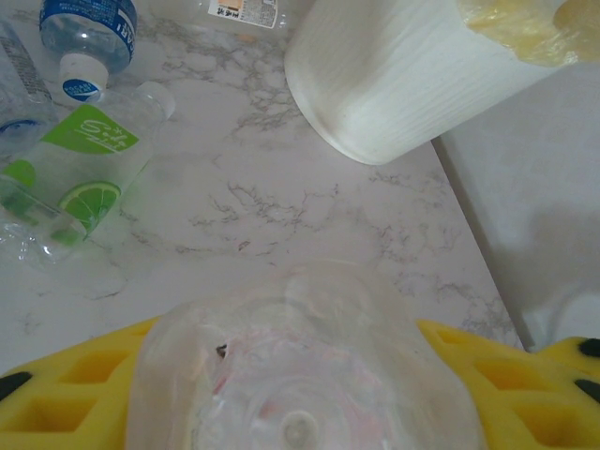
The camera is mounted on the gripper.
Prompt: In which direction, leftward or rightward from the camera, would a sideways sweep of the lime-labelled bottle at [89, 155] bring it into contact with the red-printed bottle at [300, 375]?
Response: rightward

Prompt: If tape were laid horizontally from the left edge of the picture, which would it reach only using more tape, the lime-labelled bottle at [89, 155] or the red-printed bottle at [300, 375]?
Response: the red-printed bottle

